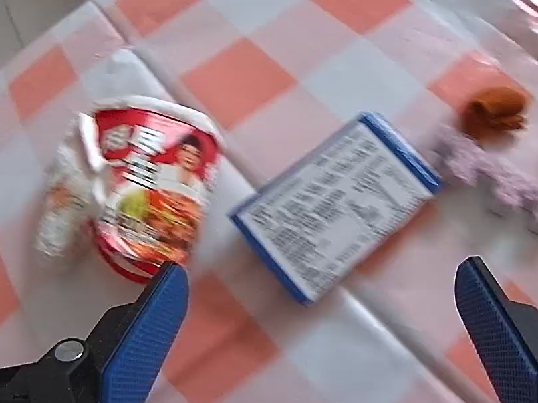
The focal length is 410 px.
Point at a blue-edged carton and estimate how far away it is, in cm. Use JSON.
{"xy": [337, 206], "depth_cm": 19.5}
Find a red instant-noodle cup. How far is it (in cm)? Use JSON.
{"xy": [154, 186], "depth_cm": 17.7}
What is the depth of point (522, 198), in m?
0.21
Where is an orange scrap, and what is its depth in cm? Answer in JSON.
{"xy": [494, 112], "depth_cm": 22.6}
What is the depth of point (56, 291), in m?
0.19
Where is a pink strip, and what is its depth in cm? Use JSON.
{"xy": [531, 196], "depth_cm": 20.9}
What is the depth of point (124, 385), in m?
0.07
